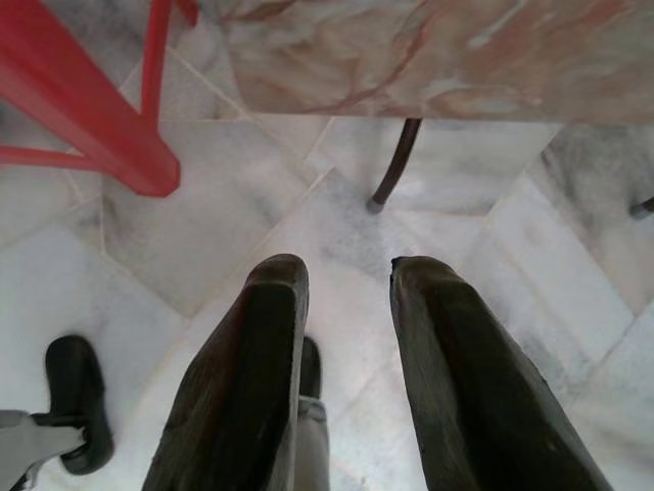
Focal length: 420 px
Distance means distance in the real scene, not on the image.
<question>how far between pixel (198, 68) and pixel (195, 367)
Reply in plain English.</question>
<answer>About 27.9 inches.</answer>
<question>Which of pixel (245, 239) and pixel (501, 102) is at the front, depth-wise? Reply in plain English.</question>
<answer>That's pixel (501, 102).</answer>
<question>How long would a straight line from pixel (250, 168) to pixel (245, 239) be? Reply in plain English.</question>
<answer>It comes to 4.6 inches.</answer>
